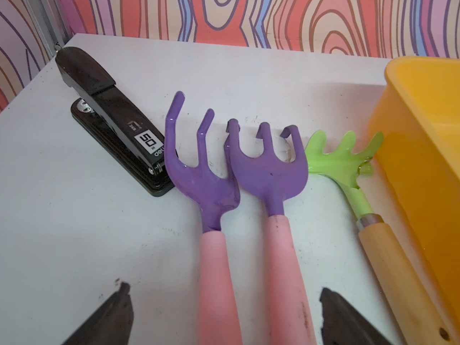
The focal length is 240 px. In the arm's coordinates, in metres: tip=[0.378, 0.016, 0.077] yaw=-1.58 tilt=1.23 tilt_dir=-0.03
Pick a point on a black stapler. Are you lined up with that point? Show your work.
Black stapler: pixel (109, 115)
Going straight down, the gripper lands at: (217, 333)
Gap right in the picture ≈ -0.091 m
Gap up in the picture ≈ 0.135 m
Picture right, in the arm's axes = (cos(yaw), sin(yaw)) = (cos(-1.58), sin(-1.58)) = (-0.009, -1.000)
Picture up, in the arm's axes = (-sin(yaw), cos(yaw)) = (1.000, -0.009)
Move = gap right × picture right + gap up × picture up = -0.091 × (-0.009, -1.000) + 0.135 × (1.000, -0.009) = (0.136, 0.090) m
Target = tip + move = (0.378, 0.016) + (0.136, 0.090) = (0.514, 0.106) m
Distance to move = √(0.136² + 0.090²) = 0.163 m
Lined up (within 0.02 m)? 0.163 ≥ 0.02, so no
